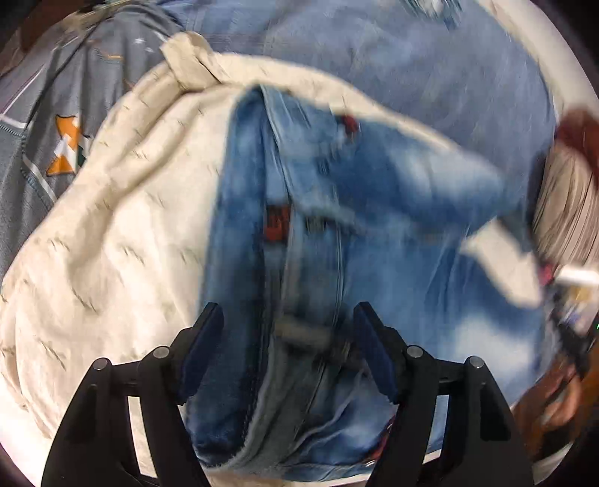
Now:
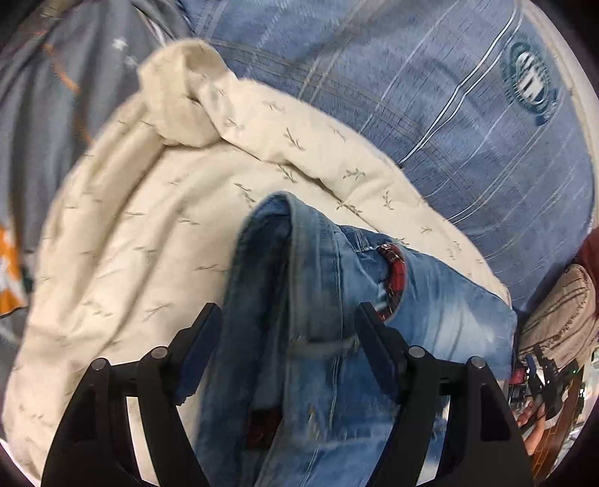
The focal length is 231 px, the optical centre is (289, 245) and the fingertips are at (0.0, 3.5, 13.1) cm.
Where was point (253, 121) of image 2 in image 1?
[237, 70]
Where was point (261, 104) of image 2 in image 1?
[240, 61]
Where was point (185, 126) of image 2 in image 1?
[195, 75]
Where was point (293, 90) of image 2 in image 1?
[258, 52]
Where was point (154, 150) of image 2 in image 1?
[176, 90]
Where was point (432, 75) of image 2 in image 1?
[351, 19]
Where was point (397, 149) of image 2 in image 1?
[341, 70]
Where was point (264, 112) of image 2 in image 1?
[242, 64]
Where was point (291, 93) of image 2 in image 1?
[257, 54]
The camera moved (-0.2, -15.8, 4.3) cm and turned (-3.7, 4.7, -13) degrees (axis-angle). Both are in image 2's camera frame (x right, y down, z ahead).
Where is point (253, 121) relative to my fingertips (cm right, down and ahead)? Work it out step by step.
Same point in image 1: (237, 70)
Lens distortion: too large to triangulate
Depth ≈ 17.4 cm
Right of the camera ≈ -3.1 cm
Down from the camera ≈ -10.5 cm
Offset = (right, down, depth) - fingertips = (-3.1, -10.5, 17.4) - (0.0, 3.5, 13.1) = (-3.1, -14.0, 4.3) cm
Between the fingers? no
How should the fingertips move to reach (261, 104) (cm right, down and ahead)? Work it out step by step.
Same point in image 1: (240, 61)
Lens distortion: too large to triangulate
Depth ≈ 17.7 cm
Right of the camera ≈ -2.5 cm
Down from the camera ≈ -12.5 cm
Offset = (right, down, depth) - fingertips = (-2.5, -12.5, 17.7) - (0.0, 3.5, 13.1) = (-2.5, -16.0, 4.6) cm
Between the fingers? no
